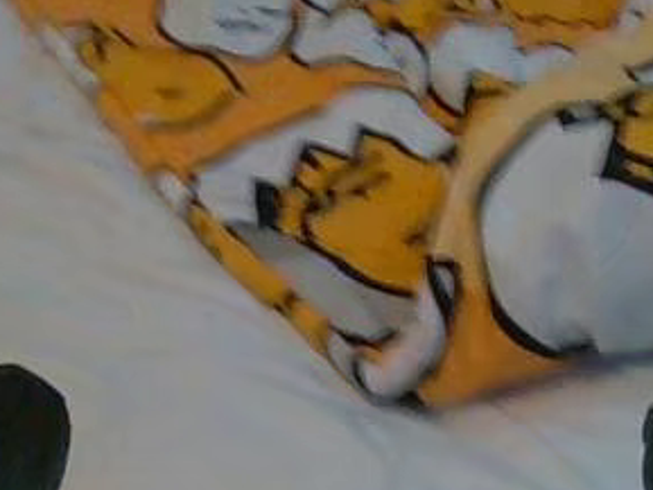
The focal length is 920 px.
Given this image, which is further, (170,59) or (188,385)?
(170,59)

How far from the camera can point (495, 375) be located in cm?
37.3

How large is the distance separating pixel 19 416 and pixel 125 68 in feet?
1.862

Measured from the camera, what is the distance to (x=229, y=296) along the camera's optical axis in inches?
17.39

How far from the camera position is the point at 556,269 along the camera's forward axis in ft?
1.182

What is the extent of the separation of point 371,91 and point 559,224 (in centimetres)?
22.6

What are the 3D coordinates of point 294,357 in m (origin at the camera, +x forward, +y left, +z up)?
(0.404, 0.014, -0.051)

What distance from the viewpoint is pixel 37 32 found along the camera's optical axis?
0.717 meters

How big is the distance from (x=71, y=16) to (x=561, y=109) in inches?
17.74

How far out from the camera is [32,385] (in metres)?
0.094

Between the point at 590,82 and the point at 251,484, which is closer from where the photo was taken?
the point at 251,484

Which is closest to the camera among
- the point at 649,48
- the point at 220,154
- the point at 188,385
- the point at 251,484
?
the point at 251,484

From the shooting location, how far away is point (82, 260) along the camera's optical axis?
0.476 meters

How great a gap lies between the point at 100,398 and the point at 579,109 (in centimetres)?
23.9

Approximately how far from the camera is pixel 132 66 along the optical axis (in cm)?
63.3

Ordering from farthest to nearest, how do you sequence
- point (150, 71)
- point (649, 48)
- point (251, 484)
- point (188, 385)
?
1. point (150, 71)
2. point (649, 48)
3. point (188, 385)
4. point (251, 484)

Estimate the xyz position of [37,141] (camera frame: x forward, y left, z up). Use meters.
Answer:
(0.584, 0.182, 0.065)

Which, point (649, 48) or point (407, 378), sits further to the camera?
point (649, 48)

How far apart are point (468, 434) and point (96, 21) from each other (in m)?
0.483

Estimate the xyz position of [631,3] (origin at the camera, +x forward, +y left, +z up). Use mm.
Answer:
(619, -194, 152)

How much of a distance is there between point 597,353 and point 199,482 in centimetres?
17.2

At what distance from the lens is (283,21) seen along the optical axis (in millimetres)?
674

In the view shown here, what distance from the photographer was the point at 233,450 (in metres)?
0.362
